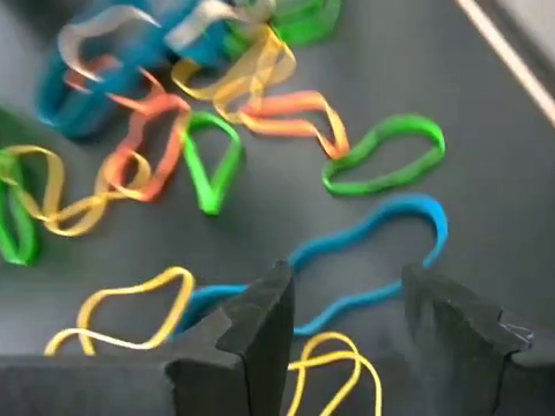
### Any idea how far pixel [466, 89] is from pixel [211, 89]?
A) 89 mm B) 170 mm C) 621 mm D) 324 mm
B)

### Is the separation between pixel [466, 89] and the camera under 100 mm?
A) No B) Yes
A)

### From where this photo was taken, how far away is pixel [286, 207]?
A) 116 mm B) 431 mm C) 223 mm
C)

### Of pixel [91, 120] and pixel [538, 132], which has the smaller depth?
A) pixel [538, 132] B) pixel [91, 120]
A)

### Given 200 mm, is pixel [160, 202] nearer the camera than that?
A) Yes B) No
B)

### Looking at this photo, what's the depth of pixel [357, 193]?
A) 394 mm B) 217 mm
B)

### Distance between pixel [538, 132] and pixel [357, 193] please
A) 245 mm B) 53 mm C) 114 mm
C)

### i need the depth for pixel [211, 89]
A) 127 mm B) 61 mm C) 265 mm D) 29 mm
C)

